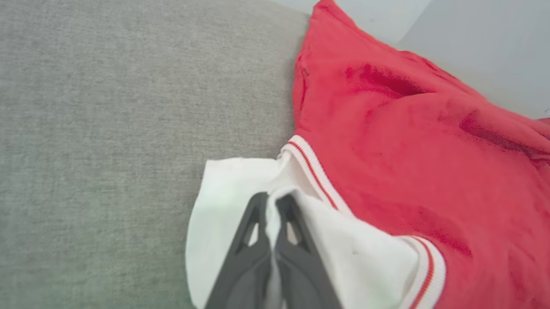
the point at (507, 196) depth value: 274mm
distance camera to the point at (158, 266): 133mm
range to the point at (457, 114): 301mm
